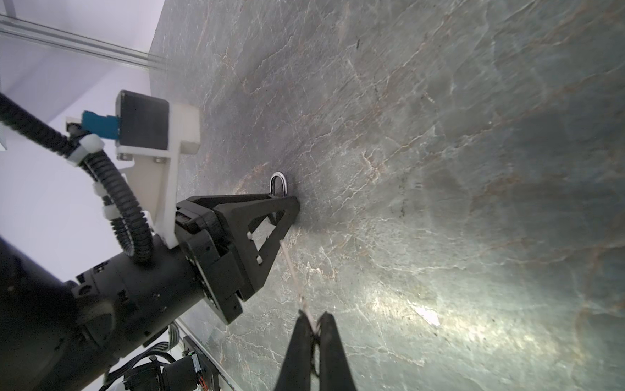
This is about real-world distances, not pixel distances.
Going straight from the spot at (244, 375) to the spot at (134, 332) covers 11 inches.
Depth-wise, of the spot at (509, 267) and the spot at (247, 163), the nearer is the spot at (509, 267).
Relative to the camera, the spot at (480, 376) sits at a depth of 5 inches.
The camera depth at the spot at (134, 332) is 6 inches.
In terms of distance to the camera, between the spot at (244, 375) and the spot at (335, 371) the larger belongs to the spot at (244, 375).
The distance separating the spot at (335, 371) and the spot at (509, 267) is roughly 4 inches.
